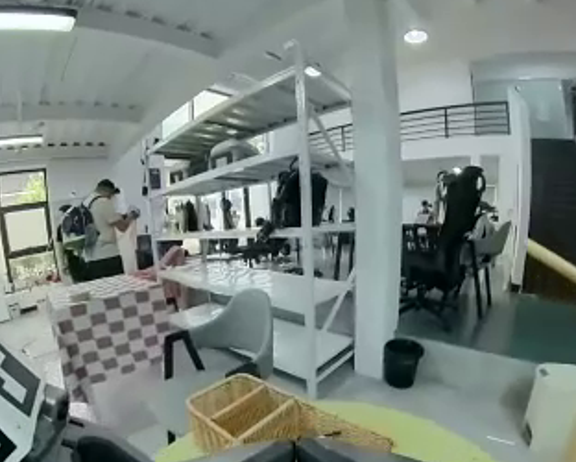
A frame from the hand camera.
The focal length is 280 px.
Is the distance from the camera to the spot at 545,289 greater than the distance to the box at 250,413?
yes
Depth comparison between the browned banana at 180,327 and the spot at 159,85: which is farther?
no browned banana in view
